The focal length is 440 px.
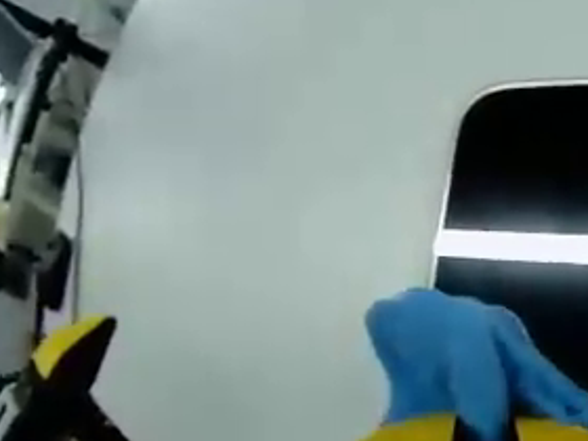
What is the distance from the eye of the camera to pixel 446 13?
0.179 m

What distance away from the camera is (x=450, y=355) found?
10.5 cm

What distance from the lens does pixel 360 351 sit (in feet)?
0.553

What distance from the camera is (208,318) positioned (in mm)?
249

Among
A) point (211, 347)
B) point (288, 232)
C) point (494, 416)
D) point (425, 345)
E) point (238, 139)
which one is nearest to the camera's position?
point (494, 416)

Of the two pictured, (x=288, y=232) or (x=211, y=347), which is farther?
(x=211, y=347)

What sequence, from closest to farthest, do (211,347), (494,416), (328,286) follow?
(494,416) < (328,286) < (211,347)

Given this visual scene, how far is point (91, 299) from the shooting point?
1.377 feet

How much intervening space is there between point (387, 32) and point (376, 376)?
159 millimetres

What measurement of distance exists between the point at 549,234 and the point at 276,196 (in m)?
0.140

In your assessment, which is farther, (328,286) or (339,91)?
(339,91)

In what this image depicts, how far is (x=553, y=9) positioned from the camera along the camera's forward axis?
0.140m

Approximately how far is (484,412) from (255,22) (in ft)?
0.975

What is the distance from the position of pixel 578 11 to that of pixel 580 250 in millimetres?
98

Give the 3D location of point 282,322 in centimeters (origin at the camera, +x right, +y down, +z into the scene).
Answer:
(-0.7, 4.7, 20.4)

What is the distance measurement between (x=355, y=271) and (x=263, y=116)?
0.396 ft

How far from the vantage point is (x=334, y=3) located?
24.2 centimetres

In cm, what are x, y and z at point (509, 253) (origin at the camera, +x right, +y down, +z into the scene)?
(6.8, 1.1, 12.9)

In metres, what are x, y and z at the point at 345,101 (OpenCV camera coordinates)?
(0.023, -0.057, 0.209)

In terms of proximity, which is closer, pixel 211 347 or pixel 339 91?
pixel 339 91

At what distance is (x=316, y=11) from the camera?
0.252 m

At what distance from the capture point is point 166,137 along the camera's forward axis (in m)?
0.355

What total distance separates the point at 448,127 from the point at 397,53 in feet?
0.176
